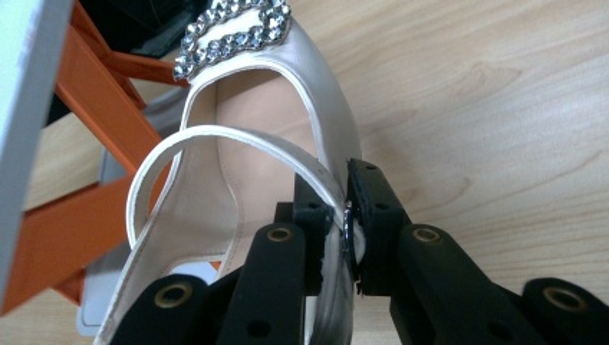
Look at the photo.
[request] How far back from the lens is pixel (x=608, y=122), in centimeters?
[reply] 17.2 centimeters
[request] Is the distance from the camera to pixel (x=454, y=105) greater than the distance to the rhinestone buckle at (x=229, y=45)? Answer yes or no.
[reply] yes
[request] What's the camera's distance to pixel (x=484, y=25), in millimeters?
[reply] 218 millimeters
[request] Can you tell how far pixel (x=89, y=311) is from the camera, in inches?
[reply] 13.4 inches
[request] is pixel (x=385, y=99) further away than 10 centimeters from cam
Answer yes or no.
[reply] yes
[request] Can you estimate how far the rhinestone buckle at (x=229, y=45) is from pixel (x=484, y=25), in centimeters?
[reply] 19.3 centimeters
